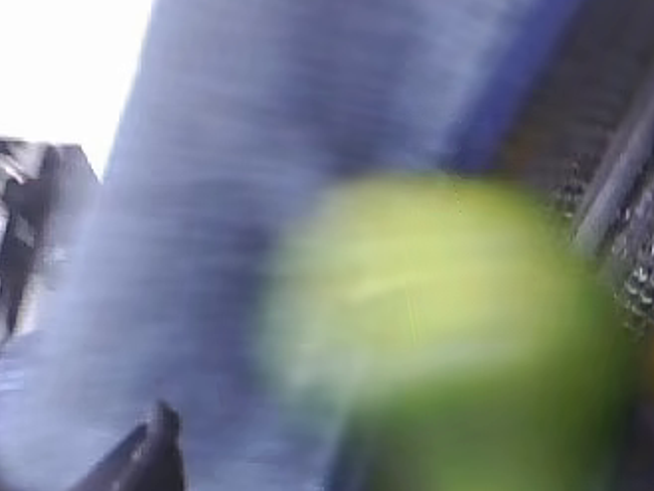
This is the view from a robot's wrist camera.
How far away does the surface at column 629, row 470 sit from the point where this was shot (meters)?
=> 0.110 m.
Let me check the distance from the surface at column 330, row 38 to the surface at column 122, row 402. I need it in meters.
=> 0.061 m.
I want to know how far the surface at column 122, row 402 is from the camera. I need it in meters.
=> 0.143 m.
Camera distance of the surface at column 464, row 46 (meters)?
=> 0.119 m.
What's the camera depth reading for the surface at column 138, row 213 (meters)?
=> 0.129 m.
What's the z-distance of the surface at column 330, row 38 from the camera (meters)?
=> 0.119 m.
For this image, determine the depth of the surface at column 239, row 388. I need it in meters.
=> 0.142 m.
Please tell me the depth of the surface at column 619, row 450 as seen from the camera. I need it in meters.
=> 0.114 m.
